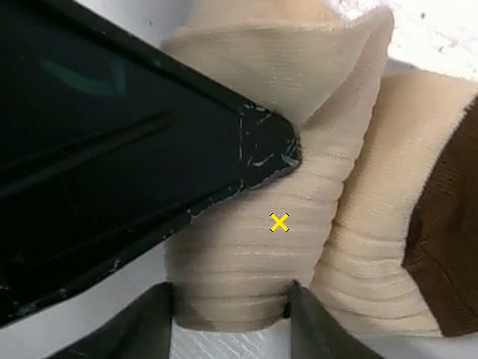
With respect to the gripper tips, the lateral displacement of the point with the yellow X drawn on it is 1.3 centimetres to the right.
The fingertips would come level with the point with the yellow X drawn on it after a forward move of 1.1 centimetres.
